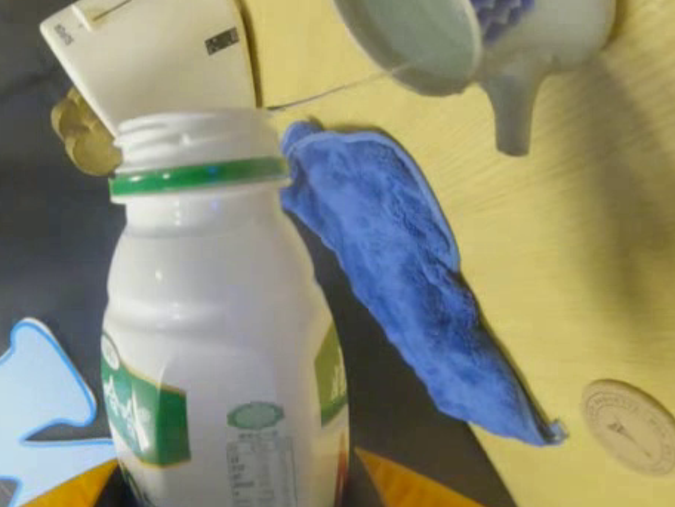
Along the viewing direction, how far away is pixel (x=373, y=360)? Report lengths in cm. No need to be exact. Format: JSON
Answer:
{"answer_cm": 56}
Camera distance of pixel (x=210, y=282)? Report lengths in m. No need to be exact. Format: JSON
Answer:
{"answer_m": 0.09}
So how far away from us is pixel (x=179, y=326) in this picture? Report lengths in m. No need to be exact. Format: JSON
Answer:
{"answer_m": 0.09}
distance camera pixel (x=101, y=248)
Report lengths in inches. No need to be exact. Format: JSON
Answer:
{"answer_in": 19}
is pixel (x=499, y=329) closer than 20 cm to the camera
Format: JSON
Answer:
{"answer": false}
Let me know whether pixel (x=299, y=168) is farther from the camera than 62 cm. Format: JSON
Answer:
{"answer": false}
